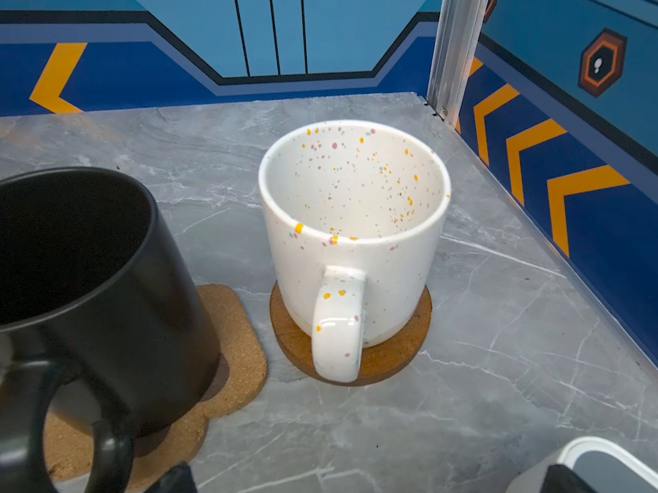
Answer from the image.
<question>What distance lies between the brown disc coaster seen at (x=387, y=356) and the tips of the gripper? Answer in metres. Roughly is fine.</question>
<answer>0.12 m</answer>
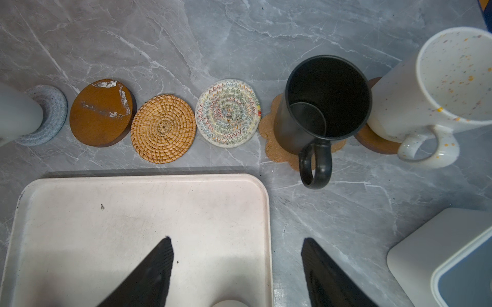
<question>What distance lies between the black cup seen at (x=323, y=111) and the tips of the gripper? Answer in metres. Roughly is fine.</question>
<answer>0.22 m</answer>
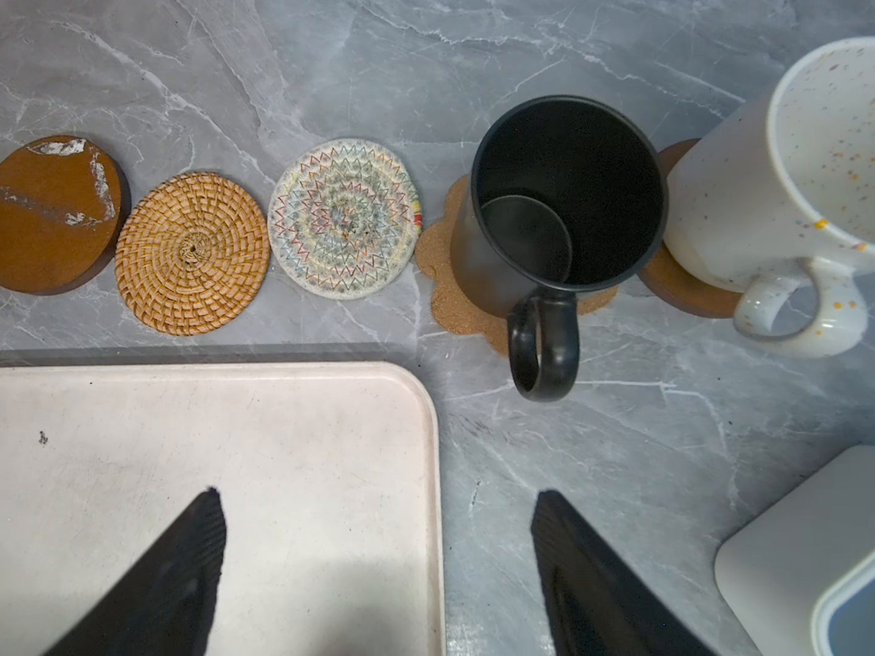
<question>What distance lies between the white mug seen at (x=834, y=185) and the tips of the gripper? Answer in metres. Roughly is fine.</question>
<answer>0.29 m</answer>
